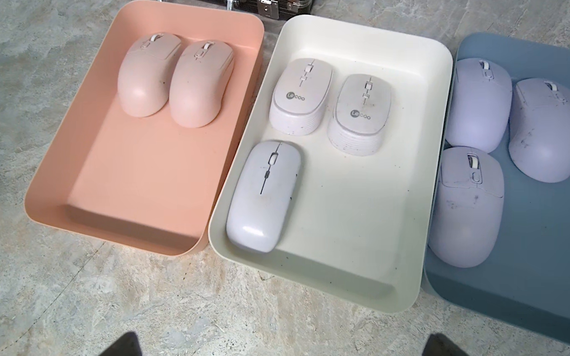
[INFO] point [164, 13] compared to the slate-blue tray @ [567, 254], nearer: slate-blue tray @ [567, 254]
[INFO] the salmon-pink tray @ [139, 194] depth from viewpoint (cm): 31.3
[INFO] Distance (the slate-blue tray @ [567, 254], the white tray @ [348, 224]) (cm): 20.7
[INFO] distance from camera to the white tray @ [348, 224] (cm): 29.4
[INFO] point [45, 284] observed depth (cm): 28.1
